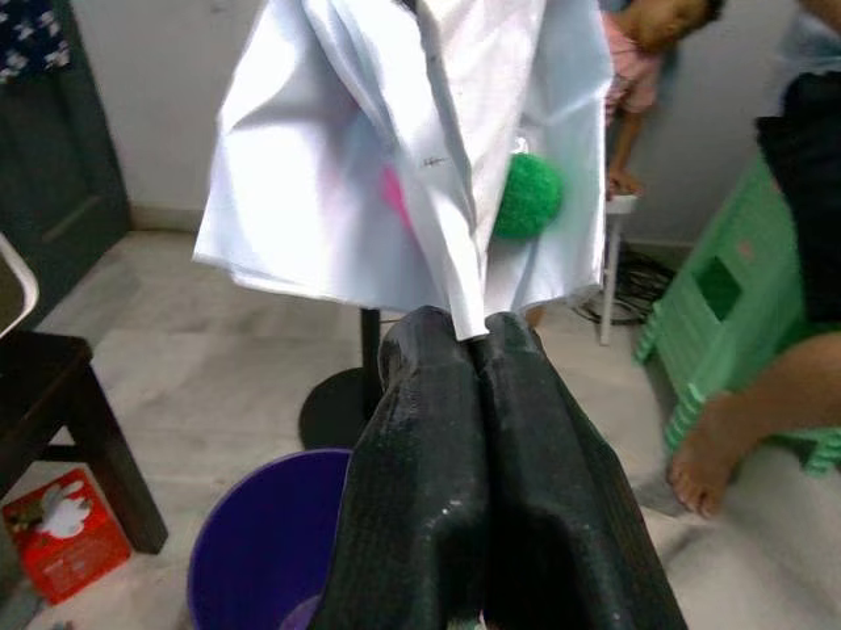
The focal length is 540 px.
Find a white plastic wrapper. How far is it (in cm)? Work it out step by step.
Location: (329, 125)
Opposite edges: (215, 152), (603, 173)
Apparent span = √((603 - 215)² + (173 - 152)²) = 389 px
Actual span ≈ 9.2 cm
Depth = focal length · actual span / apparent span = 540 · 9.2 / 389 = 12.8 cm
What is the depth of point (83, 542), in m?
0.785
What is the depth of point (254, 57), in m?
0.126
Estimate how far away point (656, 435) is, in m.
1.090
